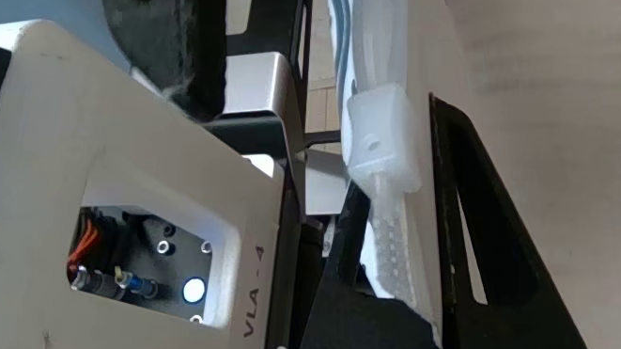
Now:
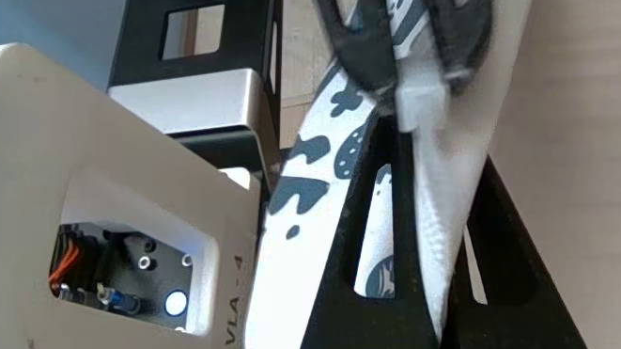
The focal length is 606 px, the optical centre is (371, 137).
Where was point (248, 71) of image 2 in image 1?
[276, 55]
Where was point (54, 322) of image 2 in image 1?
[71, 314]
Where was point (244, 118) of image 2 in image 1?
[271, 104]
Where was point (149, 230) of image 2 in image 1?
[170, 216]
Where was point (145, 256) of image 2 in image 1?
[163, 240]
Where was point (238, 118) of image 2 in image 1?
[264, 103]
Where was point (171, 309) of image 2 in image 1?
[189, 295]
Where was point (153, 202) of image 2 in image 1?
[176, 189]
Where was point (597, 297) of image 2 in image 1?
out of view
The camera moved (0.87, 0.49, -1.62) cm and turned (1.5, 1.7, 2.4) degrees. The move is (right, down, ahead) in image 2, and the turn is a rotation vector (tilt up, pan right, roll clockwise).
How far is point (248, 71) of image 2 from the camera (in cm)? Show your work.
In image 1: (276, 55)
Lens distortion: small
With the camera's turn undone = (276, 55) rotated by (-1.5, -1.7, -2.4) degrees = (255, 75)
Shift in x = 255 - 248 = 7 px, too small to triangulate
Depth by eye ~ 50.3 cm
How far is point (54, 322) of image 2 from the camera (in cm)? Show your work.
In image 1: (71, 314)
Lens distortion: small
With the camera's turn undone = (71, 314) rotated by (-1.5, -1.7, -2.4) degrees = (54, 347)
Shift in y = 347 - 322 = 25 px
Pixels from centre = 347 - 137 = 210 px
Depth = (focal length * move down - pixels from centre * move ahead) / shift = (606 * 0.49 - 210 * (-1.62)) / 25 = (296.94 - (-340.2)) / 25 = 637.14 / 25 = 25.5 cm
